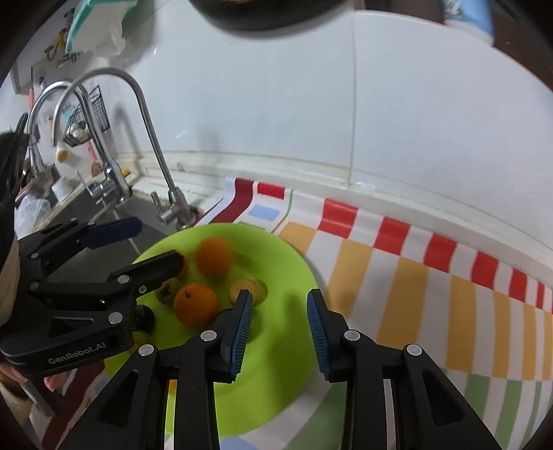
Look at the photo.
- foreground pick, the striped mat @ (431, 277) vs the dark fruit @ (144, 318): the dark fruit
- the orange @ (213, 257) width across: 3.6 centimetres
- distance the orange @ (213, 257) to the striped mat @ (431, 277): 22.5 centimetres
- camera depth of the orange @ (213, 257): 18.6 centimetres
- straight-line distance the lime-green plate @ (294, 262) to the dark fruit @ (144, 318): 15.1 centimetres
